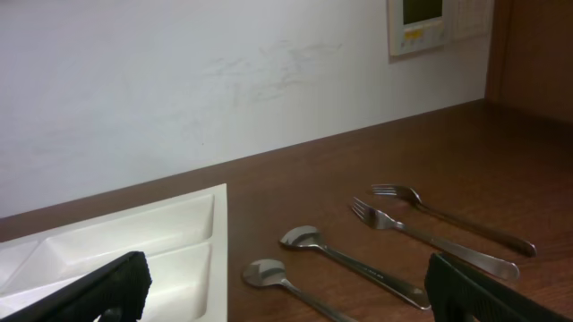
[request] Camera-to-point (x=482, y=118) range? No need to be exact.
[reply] About 59 cm from the camera.
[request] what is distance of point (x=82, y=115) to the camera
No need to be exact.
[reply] The camera is 55 cm from point (x=82, y=115).
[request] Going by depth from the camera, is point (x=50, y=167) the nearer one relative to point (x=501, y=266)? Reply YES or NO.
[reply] NO
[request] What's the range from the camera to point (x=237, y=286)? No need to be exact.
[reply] It's roughly 32 cm from the lens.
